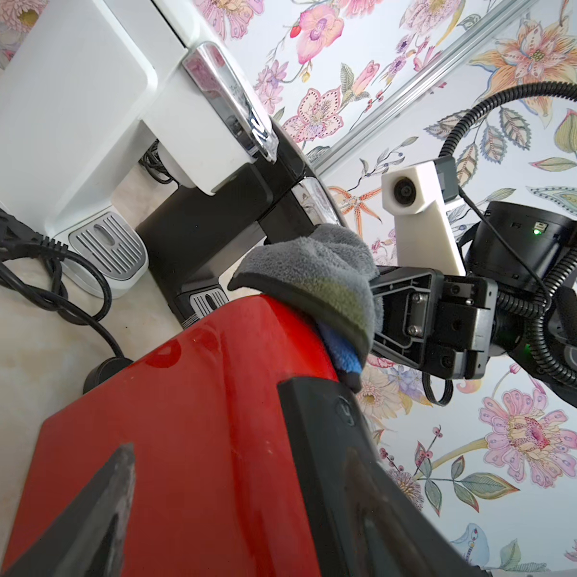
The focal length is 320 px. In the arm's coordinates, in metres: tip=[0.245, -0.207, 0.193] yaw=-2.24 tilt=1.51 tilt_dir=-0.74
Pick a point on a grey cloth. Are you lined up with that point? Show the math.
Grey cloth: at (315, 271)
Where the gripper would land if lowered vertically: left of the image
Gap right in the image ≈ 0.023 m
Gap up in the image ≈ 0.100 m
Image right, in the arm's axes = (cos(yaw), sin(yaw)) = (cos(-2.24), sin(-2.24)) = (-0.620, -0.784)
Image up, in the arm's axes = (-sin(yaw), cos(yaw)) = (0.784, -0.620)
Move = gap right × image right + gap up × image up = 0.023 × (-0.620, -0.784) + 0.100 × (0.784, -0.620) = (0.064, -0.080) m
Target = tip + move = (0.245, -0.207) + (0.064, -0.080) = (0.309, -0.287) m
Length of the move = √(0.064² + (-0.080)²) = 0.102 m
Lined up (within 0.02 m)? 0.102 ≥ 0.02, so no
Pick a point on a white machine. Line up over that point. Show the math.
White machine: at (122, 73)
Where the gripper would land if lowered vertically: left of the image
Gap right in the image ≈ -0.126 m (as if seen from straight overhead; perspective puts the point's pixel right of the landing spot)
Gap up in the image ≈ 0.232 m
Image right, in the arm's axes = (cos(yaw), sin(yaw)) = (cos(-2.24), sin(-2.24)) = (-0.620, -0.784)
Image up, in the arm's axes = (-sin(yaw), cos(yaw)) = (0.784, -0.620)
Move = gap right × image right + gap up × image up = -0.126 × (-0.620, -0.784) + 0.232 × (0.784, -0.620) = (0.260, -0.045) m
Target = tip + move = (0.245, -0.207) + (0.260, -0.045) = (0.505, -0.252) m
Length of the move = √(0.260² + (-0.045)²) = 0.264 m
Lined up already (within 0.02 m)? 0.264 ≥ 0.02, so no
